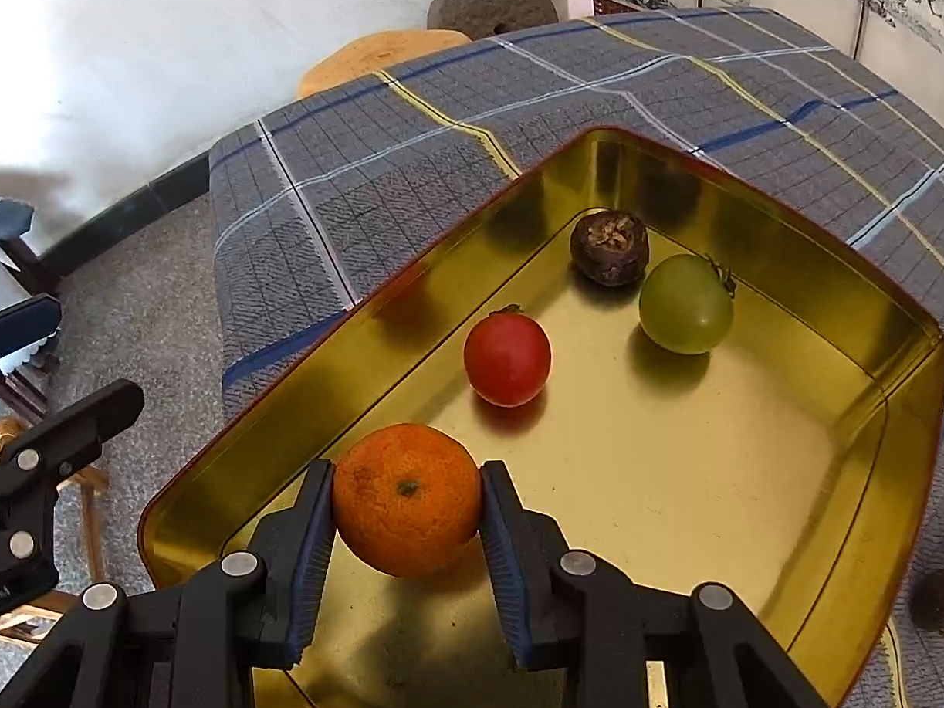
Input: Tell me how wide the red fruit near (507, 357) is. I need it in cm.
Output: 2.9
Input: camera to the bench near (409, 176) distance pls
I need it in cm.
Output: 24.2
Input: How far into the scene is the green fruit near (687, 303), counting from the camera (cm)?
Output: 14.2
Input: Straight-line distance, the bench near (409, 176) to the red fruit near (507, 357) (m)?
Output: 0.137
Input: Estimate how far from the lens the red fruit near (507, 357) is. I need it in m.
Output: 0.148
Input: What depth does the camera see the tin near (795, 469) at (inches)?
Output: 5.0
